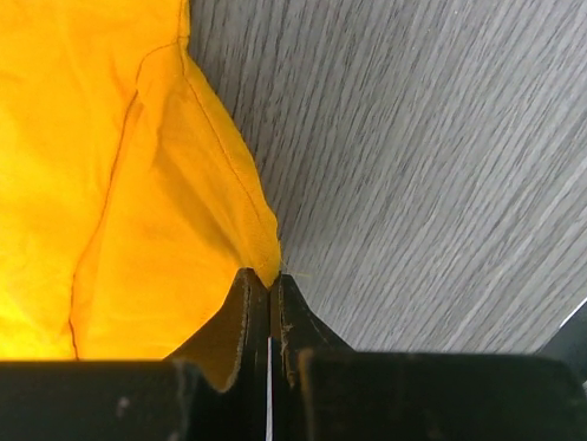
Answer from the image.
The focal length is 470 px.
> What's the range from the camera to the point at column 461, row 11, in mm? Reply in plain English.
Judging by eye, the point at column 461, row 11 is 114 mm from the camera.
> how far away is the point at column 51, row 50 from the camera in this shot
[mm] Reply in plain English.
Relative to the camera, the point at column 51, row 50 sits at a depth of 135 mm.
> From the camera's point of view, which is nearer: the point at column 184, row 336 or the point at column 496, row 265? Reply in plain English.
From the camera's viewpoint, the closer of the point at column 184, row 336 and the point at column 496, row 265 is the point at column 496, row 265.
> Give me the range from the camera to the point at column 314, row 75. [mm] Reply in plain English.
The depth at the point at column 314, row 75 is 129 mm.
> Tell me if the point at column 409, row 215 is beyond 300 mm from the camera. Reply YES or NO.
NO
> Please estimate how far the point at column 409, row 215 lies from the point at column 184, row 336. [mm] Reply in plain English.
The distance of the point at column 409, row 215 from the point at column 184, row 336 is about 99 mm.
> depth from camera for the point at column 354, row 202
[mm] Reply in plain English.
The camera's distance to the point at column 354, row 202 comes out to 150 mm.
